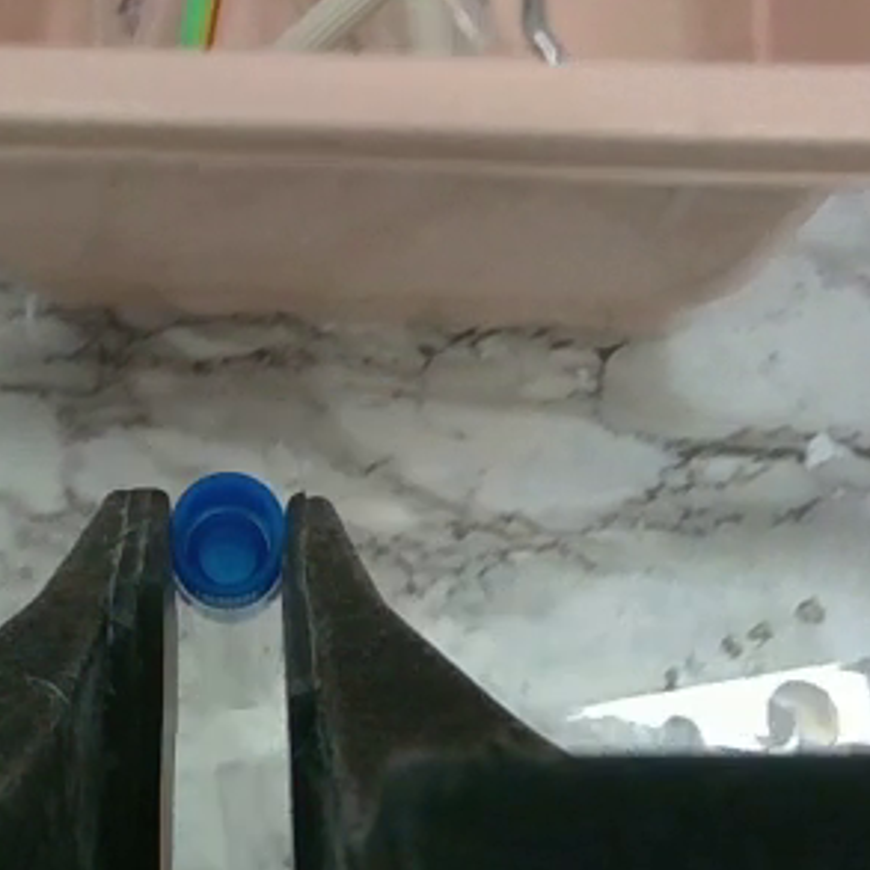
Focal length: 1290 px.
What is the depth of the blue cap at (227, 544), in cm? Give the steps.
Actual size ≈ 1.4 cm
Opposite edges: (227, 473), (227, 610)
Size in the image = 610 − 473 = 137 px
Distance from the camera = focal length × actual size / size in the image = 1290 × 1.4 / 137 = 13.2 cm
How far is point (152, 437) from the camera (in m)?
0.31
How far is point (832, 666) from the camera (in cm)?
27.8
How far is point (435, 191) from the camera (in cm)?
19.9
